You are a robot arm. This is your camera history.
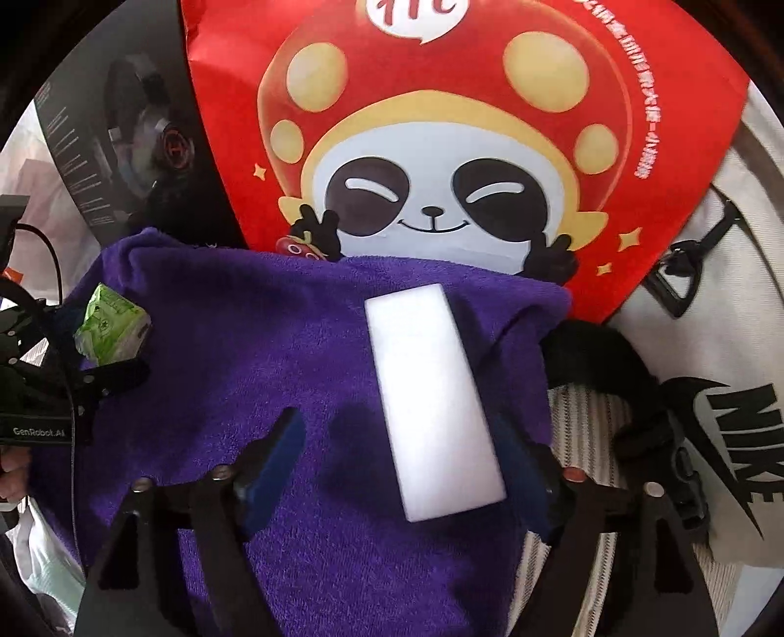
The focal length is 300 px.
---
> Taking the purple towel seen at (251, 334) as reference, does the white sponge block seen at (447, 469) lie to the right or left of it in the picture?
right
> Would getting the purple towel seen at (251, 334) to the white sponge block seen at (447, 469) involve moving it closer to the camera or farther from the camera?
closer
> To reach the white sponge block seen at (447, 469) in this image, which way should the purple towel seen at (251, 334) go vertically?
down
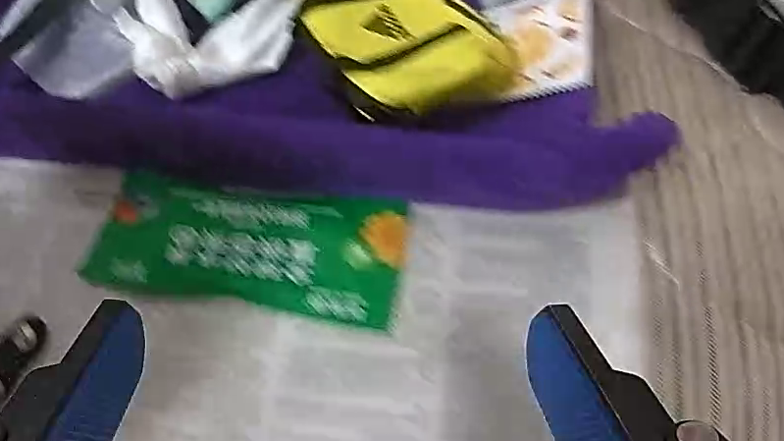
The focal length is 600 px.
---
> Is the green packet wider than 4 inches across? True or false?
false
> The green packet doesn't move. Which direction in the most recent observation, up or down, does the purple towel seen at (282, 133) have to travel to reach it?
down
